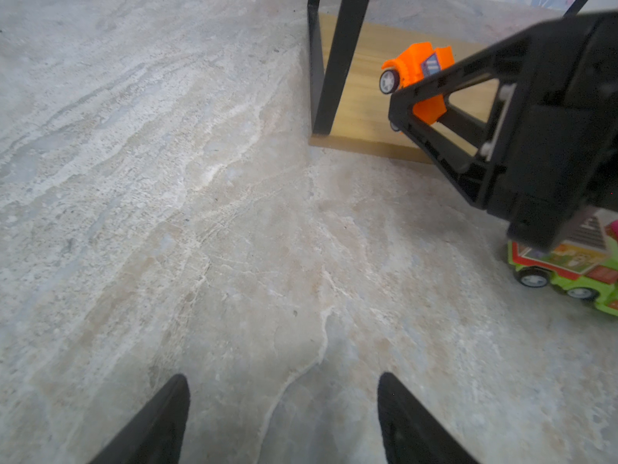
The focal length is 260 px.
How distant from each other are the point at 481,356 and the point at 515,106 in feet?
0.363

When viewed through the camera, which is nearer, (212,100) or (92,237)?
(92,237)

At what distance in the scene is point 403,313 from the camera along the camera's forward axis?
14.5 centimetres

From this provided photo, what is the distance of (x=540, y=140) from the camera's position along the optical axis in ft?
0.310

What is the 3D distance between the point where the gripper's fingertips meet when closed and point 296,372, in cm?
2.7

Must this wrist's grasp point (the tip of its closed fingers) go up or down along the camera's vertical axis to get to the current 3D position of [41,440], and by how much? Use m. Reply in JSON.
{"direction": "down", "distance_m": 0.020}

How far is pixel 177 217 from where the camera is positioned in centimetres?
14.5

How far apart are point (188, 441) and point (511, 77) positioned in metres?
0.181

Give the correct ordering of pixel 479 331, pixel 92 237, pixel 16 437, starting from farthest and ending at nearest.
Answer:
pixel 479 331, pixel 92 237, pixel 16 437

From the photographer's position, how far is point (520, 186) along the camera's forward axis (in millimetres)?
102

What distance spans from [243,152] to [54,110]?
0.134 metres

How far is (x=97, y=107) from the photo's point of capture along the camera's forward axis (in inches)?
6.88

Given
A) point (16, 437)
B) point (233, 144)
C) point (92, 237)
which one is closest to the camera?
point (16, 437)

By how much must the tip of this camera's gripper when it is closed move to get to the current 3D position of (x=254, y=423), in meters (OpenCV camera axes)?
(-0.012, 0.022, 0.012)

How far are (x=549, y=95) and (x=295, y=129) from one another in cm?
14.6

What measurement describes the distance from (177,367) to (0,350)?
2.88 inches

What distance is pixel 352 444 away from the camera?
109 mm

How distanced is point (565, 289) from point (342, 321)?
0.135 m

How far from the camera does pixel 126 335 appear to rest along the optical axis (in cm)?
10.9

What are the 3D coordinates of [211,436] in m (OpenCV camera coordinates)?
(-0.039, 0.076, 0.099)

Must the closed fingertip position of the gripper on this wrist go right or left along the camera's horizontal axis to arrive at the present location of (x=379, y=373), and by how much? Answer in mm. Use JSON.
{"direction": "right", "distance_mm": 43}

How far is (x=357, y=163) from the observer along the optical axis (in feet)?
0.656

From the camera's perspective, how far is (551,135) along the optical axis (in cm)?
9.2

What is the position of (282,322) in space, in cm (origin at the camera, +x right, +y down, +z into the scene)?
(-1.4, 4.2, 12.8)

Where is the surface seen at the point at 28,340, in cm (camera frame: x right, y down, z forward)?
(-12.1, 4.3, 9.9)

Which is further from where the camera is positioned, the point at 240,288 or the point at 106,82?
the point at 106,82

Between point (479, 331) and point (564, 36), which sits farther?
point (479, 331)
